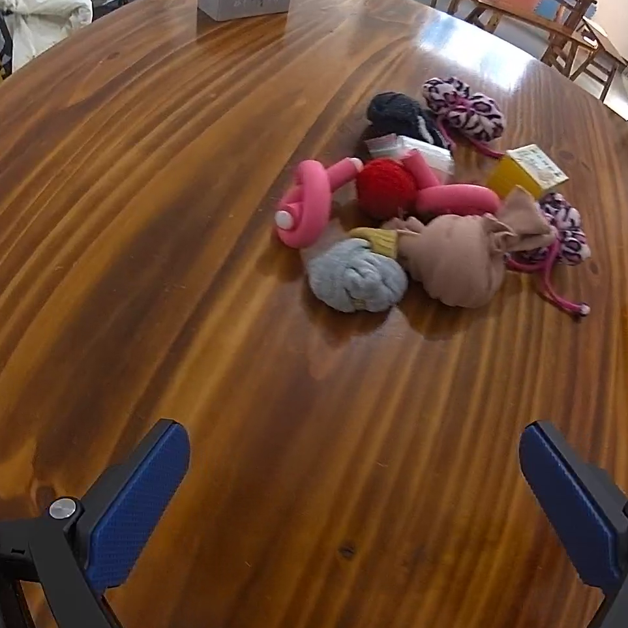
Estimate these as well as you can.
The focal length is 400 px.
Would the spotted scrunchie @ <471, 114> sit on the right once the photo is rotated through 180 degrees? No
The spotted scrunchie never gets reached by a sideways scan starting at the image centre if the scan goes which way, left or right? Left
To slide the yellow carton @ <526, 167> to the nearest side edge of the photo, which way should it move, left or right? Right
